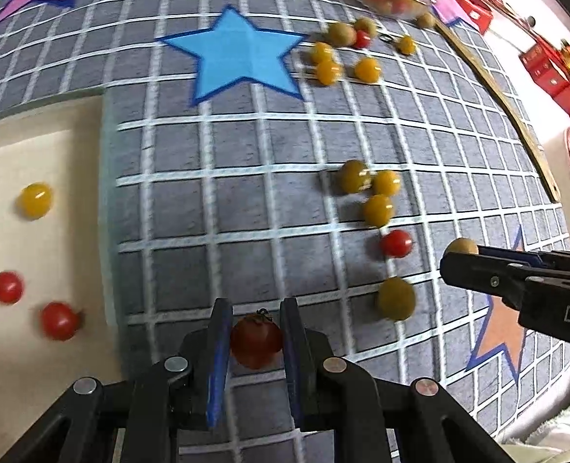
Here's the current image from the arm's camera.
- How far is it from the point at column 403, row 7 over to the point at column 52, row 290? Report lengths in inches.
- Around 16.5 inches.
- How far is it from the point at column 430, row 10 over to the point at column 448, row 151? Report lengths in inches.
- Around 11.0 inches.
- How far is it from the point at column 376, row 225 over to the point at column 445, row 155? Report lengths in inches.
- Around 4.7 inches.
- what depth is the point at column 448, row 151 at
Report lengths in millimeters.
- Around 242 millimeters.
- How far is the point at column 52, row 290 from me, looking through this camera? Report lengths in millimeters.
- Around 137 millimeters.
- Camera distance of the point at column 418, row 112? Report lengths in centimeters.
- Around 24.5 centimeters.
